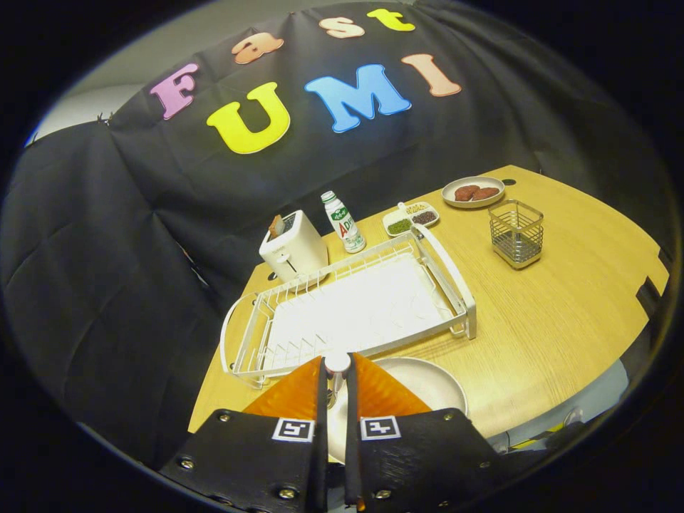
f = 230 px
Say the depth of the rack at pixel [348, 306].
17.9 inches.

Locate a plate and estimate the distance from the camera (inches).
[430, 383], 9.1 inches

Tell me the distance from the viewpoint to the spot at pixel [354, 95].
26.5 inches.

I want to know how far the spot at pixel [327, 198] is from the dish at pixel [473, 192].
16.7 inches.

